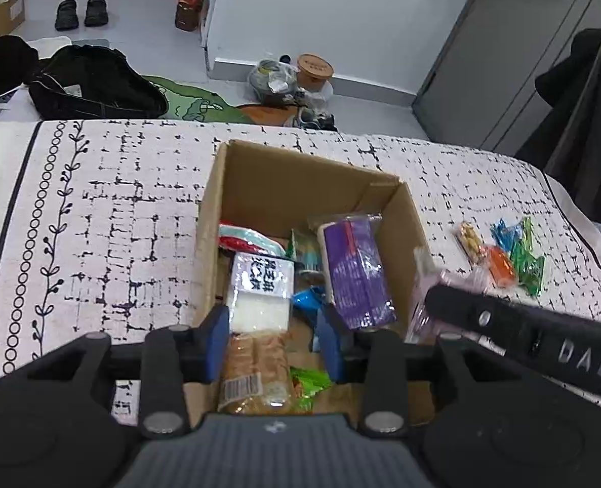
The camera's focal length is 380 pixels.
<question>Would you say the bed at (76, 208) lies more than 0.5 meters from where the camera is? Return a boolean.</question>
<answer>false</answer>
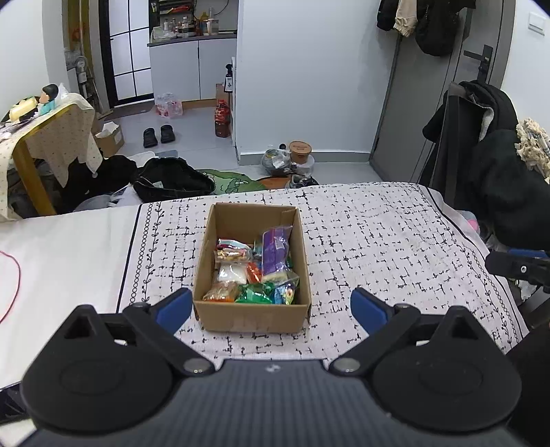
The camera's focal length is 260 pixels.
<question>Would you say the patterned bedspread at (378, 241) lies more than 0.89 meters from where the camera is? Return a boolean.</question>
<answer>false</answer>
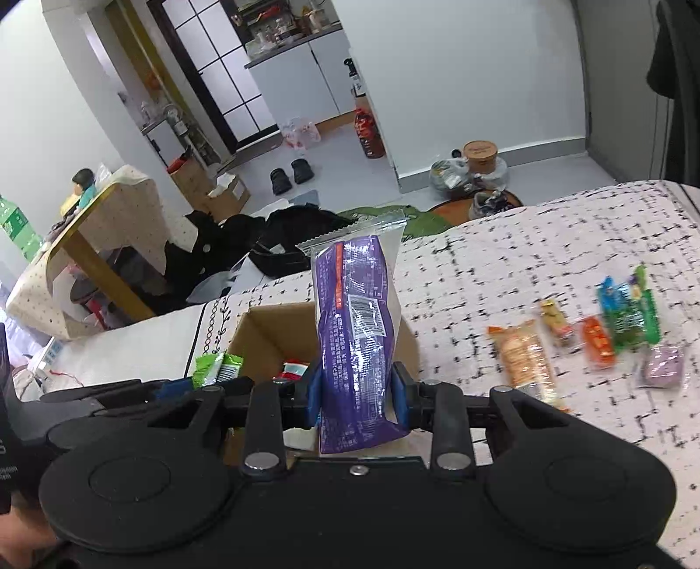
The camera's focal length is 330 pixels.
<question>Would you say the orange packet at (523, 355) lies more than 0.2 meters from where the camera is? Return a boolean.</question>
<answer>true</answer>
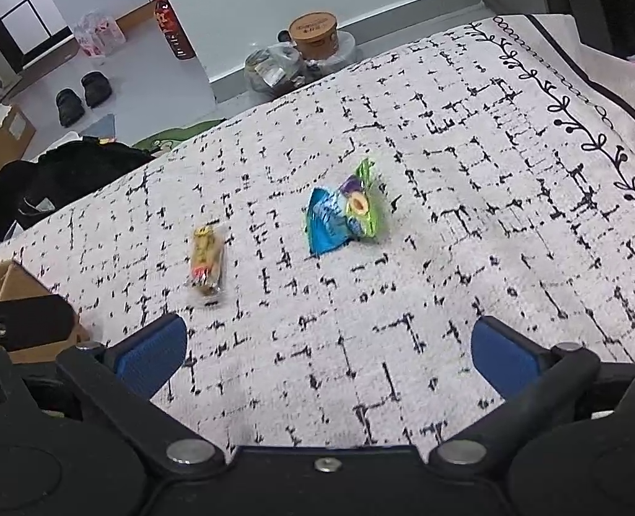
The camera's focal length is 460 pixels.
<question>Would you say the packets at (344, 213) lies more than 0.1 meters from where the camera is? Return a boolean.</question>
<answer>true</answer>
